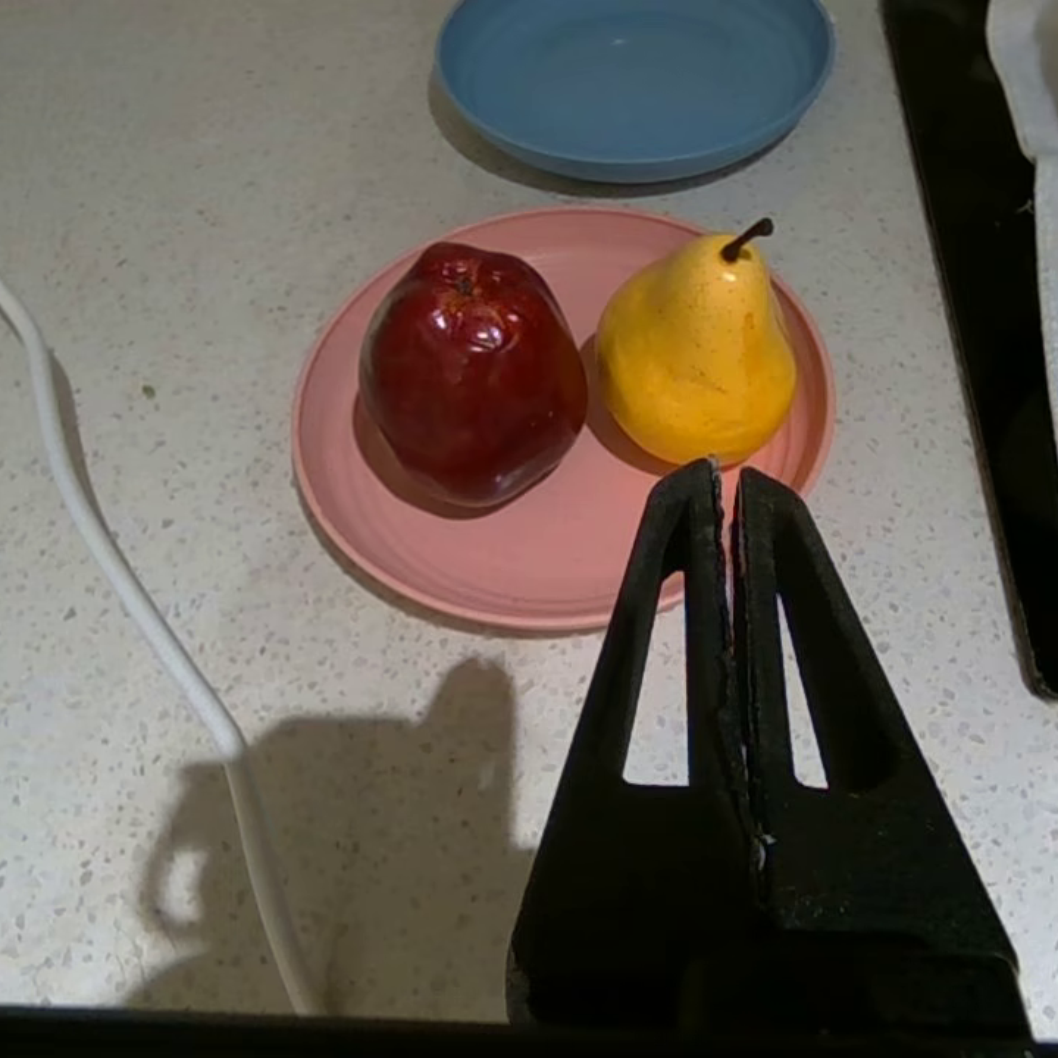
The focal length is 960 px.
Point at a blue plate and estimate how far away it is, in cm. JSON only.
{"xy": [622, 90], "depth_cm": 49.4}
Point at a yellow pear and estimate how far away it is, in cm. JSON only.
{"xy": [694, 350], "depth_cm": 31.1}
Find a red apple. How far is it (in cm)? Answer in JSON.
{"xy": [472, 376], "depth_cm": 29.6}
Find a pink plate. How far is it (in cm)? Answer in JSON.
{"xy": [517, 567], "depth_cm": 34.2}
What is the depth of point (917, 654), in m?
0.326
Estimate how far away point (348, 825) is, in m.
0.299
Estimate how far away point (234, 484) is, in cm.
36.8
